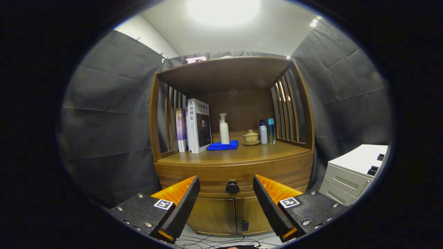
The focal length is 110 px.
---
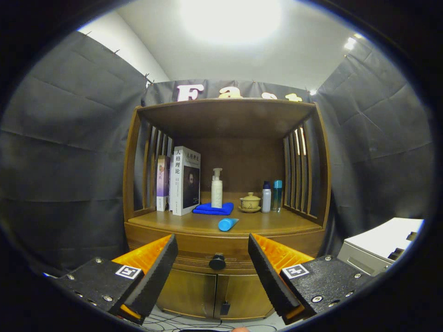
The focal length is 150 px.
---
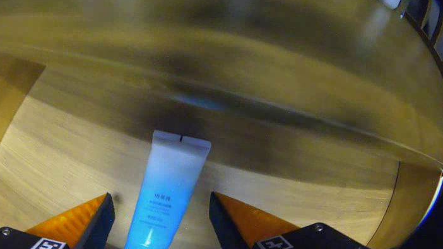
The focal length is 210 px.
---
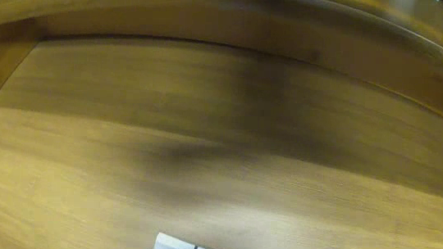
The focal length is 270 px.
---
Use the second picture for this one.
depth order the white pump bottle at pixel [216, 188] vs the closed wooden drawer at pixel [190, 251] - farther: the white pump bottle
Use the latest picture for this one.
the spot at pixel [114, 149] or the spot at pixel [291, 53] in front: the spot at pixel [114, 149]
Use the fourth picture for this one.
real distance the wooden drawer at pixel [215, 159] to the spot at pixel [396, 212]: 5.4 inches
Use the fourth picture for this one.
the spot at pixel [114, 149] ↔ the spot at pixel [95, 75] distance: 3.3 inches
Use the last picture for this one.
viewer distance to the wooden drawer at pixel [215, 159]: 6.5 inches
